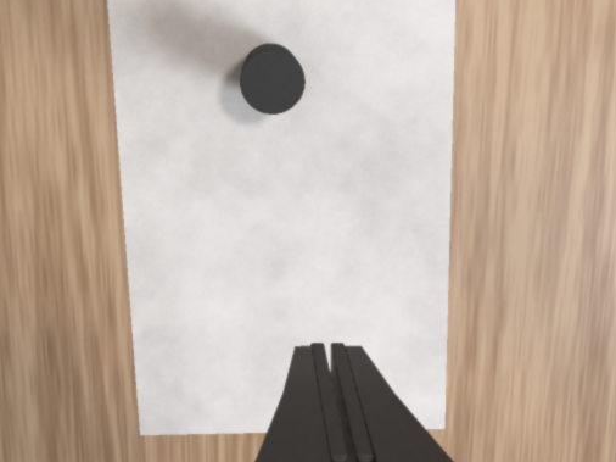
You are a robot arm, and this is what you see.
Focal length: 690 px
(1) how much sideways and how much vertical for the gripper to target the cylinder
(in cm) Answer in JSON. Count right and up as positive.
Solution: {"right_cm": -0.2, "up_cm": 1.6}
(2) Could you tell me how far to the left or right pixel (207, 321) is from the fingers? (in cm) Answer in JSON. Use signs: + is right.
Solution: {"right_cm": -4.4}
(3) Along the line the hand is pointing, how far ahead of the fingertips does the cylinder lie? (in cm) Answer in JSON.
Solution: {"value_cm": 28.6}
(4) How much more must the gripper move forward for its fingers to be level with pixel (207, 321)? (in cm) Answer in JSON.
Solution: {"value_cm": 35.3}
